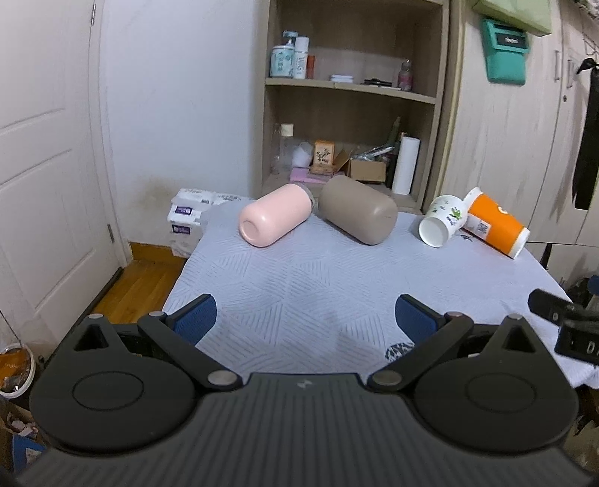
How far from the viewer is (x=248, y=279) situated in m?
0.32

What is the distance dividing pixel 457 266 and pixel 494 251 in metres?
0.12

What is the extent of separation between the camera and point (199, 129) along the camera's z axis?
1.05m

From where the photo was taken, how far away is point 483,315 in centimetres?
27.9

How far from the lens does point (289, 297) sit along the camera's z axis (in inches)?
11.71

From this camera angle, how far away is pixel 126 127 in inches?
41.09

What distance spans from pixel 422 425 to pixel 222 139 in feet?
3.86

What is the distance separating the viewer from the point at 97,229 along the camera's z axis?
1096 mm

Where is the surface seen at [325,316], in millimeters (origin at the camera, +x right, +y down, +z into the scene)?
(25, 74, 275)

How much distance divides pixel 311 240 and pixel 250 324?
17.4 centimetres

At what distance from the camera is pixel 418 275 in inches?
13.55

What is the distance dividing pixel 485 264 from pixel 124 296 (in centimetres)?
143.8

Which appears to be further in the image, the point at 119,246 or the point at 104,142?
the point at 119,246

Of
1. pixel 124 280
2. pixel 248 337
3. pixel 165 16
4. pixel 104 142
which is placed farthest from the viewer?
pixel 124 280

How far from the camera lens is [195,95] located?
976 millimetres

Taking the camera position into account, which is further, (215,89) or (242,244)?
(215,89)

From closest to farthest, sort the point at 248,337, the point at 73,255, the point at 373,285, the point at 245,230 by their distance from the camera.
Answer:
the point at 248,337 < the point at 373,285 < the point at 245,230 < the point at 73,255

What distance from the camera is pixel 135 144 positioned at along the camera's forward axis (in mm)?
1088

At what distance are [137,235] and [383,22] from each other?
4.965 feet

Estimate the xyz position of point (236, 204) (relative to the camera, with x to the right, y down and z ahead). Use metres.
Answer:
(-0.111, -0.069, 0.485)

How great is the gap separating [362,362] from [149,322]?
0.19 metres

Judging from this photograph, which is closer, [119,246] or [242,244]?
[242,244]

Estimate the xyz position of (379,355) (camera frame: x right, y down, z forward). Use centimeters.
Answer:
(7.2, 10.2, 23.5)
